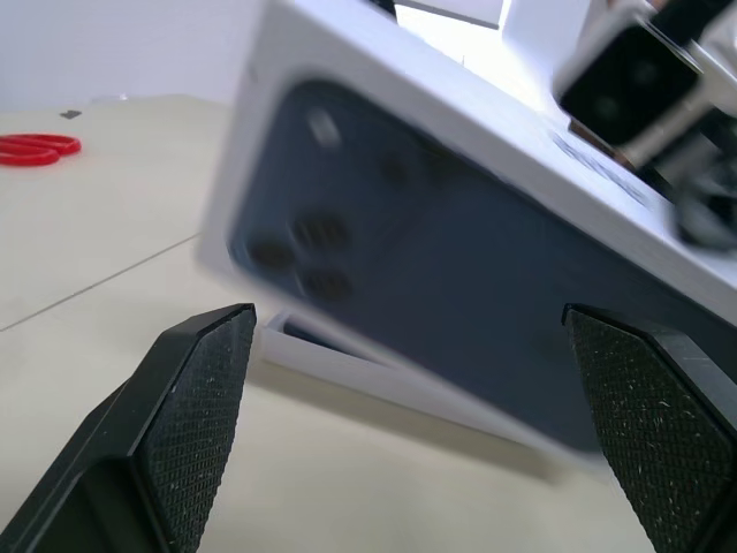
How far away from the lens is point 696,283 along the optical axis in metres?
0.110

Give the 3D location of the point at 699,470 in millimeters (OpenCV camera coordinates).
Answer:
(45, 26, 61)

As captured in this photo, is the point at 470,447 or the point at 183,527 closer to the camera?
the point at 183,527

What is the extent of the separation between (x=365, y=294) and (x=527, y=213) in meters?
0.046

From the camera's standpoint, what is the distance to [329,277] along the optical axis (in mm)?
121

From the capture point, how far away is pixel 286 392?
8.74 inches

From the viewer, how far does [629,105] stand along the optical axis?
0.592ft

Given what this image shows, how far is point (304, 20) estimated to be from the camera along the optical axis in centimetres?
9.4

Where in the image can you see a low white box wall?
[335,360]

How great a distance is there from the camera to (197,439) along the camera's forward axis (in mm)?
71

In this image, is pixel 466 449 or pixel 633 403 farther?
pixel 466 449

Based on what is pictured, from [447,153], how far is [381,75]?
0.022m

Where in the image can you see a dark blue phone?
[461,277]

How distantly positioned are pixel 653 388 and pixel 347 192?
0.075 m

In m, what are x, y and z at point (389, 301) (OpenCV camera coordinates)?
(0.005, 0.006, 0.120)

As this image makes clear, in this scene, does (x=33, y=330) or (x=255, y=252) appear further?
(x=33, y=330)

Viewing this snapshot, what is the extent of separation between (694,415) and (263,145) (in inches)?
3.89

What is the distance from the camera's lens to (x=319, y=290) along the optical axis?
123 mm

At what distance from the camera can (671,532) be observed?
6.6 cm
